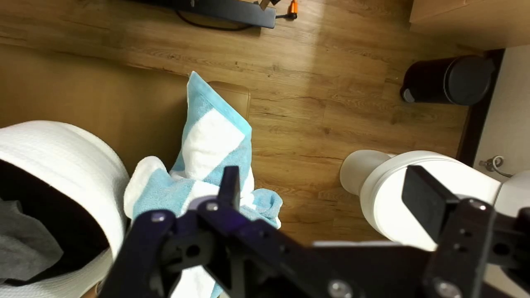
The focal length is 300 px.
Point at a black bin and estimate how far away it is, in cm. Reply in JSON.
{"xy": [447, 81], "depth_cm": 120.4}
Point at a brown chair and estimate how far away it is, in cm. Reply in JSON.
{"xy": [103, 95], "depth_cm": 78.4}
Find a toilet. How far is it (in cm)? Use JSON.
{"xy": [385, 198], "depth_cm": 105.7}
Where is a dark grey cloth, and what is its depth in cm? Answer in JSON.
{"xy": [25, 244], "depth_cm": 62.6}
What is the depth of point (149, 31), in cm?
117.2
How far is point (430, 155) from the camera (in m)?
1.11
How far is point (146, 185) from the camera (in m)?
0.59
